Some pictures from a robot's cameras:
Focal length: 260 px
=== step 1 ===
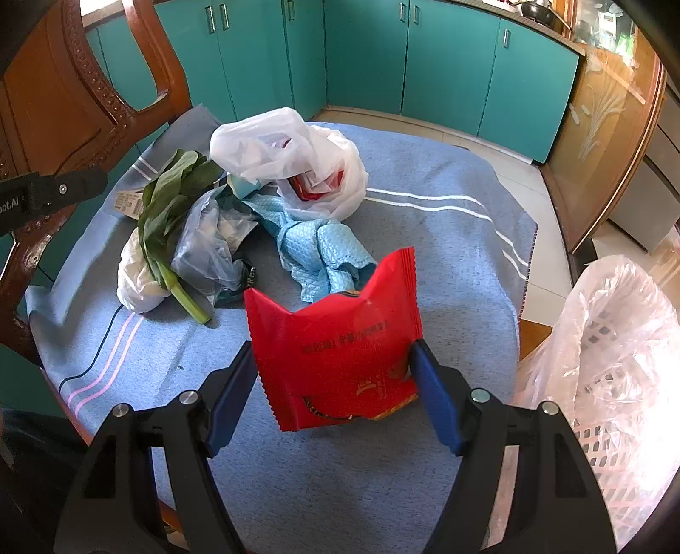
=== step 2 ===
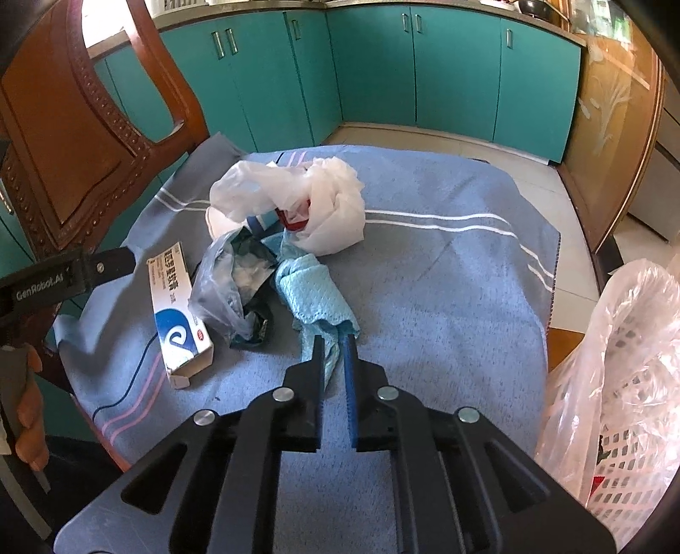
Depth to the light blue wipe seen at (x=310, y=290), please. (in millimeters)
~153 mm
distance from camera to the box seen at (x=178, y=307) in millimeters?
~172 mm
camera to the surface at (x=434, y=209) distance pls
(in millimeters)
~210 mm
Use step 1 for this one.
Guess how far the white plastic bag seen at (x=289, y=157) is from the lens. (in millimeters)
~128 mm
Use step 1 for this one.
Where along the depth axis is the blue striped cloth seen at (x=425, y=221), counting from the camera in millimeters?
~189 mm
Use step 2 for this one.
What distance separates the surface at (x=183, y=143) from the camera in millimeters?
~288 mm
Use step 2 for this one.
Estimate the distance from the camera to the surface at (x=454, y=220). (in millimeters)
~197 mm
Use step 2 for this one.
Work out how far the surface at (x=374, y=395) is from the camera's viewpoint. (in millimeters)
~78 mm
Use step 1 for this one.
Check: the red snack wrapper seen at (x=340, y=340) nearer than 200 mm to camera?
yes
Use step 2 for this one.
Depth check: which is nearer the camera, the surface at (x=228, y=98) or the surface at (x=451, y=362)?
the surface at (x=451, y=362)
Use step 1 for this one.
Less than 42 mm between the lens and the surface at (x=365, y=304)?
no
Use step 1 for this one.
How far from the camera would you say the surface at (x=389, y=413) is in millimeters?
~109 mm
